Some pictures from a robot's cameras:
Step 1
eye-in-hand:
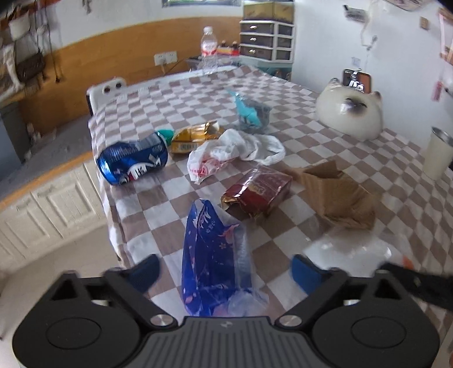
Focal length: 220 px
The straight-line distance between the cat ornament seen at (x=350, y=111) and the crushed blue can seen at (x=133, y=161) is 0.438 metres.
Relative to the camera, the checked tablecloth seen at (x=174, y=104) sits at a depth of 0.568 metres.
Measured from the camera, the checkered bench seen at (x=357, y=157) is 0.366 metres away.
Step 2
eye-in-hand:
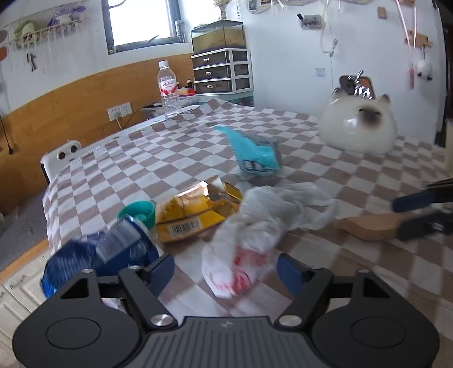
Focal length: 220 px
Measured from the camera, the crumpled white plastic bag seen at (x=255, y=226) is 0.154 metres away.
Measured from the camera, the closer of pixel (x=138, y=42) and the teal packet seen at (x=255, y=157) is the teal packet seen at (x=255, y=157).
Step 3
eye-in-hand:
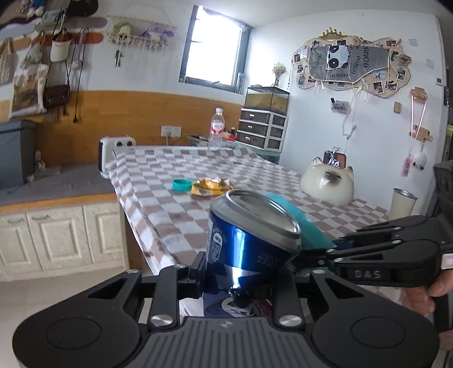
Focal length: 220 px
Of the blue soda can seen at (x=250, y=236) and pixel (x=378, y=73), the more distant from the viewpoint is pixel (x=378, y=73).
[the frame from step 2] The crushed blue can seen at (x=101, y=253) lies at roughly 0.138 metres from the camera.
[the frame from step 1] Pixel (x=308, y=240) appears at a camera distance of 0.227 metres.
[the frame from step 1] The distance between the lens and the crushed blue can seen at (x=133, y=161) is 0.285 metres.
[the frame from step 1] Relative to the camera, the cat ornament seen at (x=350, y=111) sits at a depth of 0.405 metres.
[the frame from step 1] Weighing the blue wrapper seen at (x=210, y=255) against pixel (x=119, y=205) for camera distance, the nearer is the blue wrapper seen at (x=210, y=255).
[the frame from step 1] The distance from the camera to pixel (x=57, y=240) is 0.995 metres.
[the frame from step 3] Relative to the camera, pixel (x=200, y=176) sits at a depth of 0.625 metres.
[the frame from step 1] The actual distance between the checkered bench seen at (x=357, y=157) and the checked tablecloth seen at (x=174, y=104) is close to 0.474 metres.
